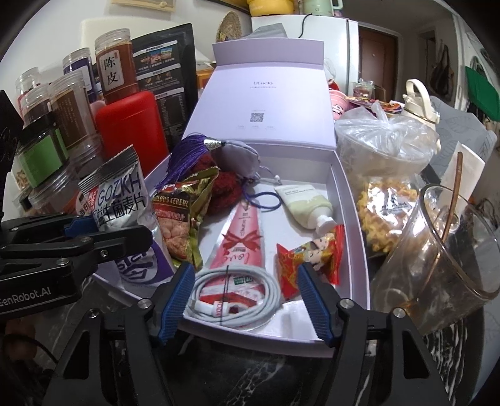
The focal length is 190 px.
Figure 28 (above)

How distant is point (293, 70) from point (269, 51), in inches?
2.7

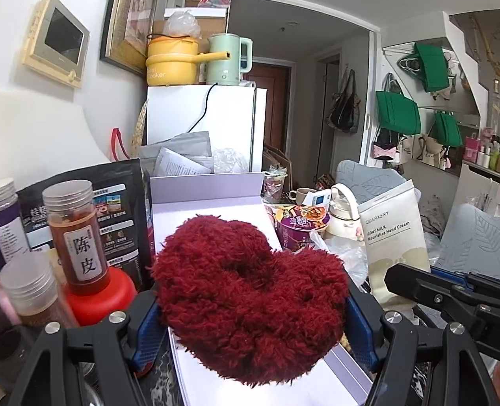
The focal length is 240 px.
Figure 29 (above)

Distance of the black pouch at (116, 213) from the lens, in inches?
12.4

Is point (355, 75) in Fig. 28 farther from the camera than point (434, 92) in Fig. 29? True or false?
False

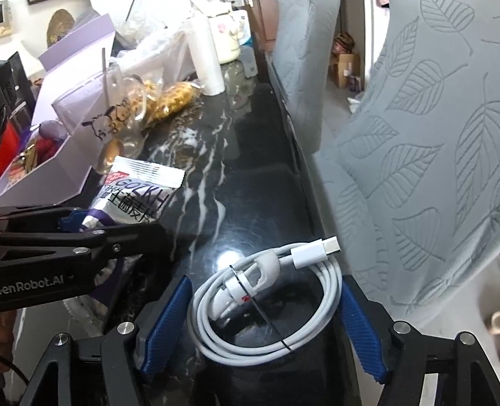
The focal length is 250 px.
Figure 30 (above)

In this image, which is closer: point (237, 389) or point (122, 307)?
point (237, 389)

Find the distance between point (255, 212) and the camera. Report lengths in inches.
6.9

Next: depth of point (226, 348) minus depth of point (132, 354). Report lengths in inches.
1.2

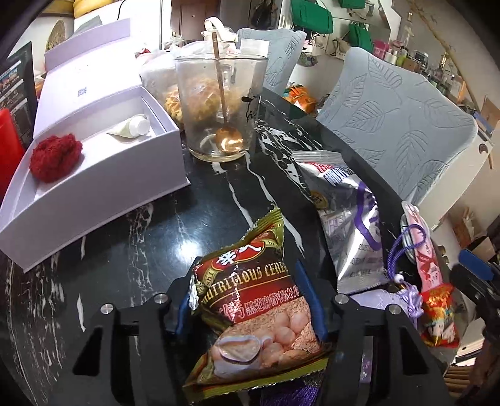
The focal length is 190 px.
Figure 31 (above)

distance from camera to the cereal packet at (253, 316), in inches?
2.6

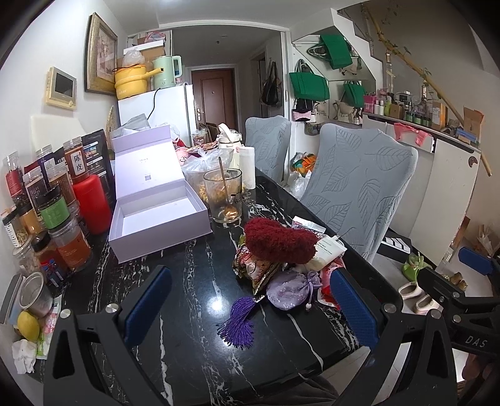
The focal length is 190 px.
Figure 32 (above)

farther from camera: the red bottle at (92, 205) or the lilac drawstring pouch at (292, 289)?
red bottle

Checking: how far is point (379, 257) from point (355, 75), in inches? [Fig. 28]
35.0

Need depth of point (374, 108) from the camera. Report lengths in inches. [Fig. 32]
50.5

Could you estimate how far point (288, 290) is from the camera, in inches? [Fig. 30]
5.1

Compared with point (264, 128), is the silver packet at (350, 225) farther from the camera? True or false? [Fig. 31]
False

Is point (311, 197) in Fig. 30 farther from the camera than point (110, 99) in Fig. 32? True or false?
False

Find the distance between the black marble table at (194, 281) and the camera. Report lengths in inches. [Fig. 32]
11.7

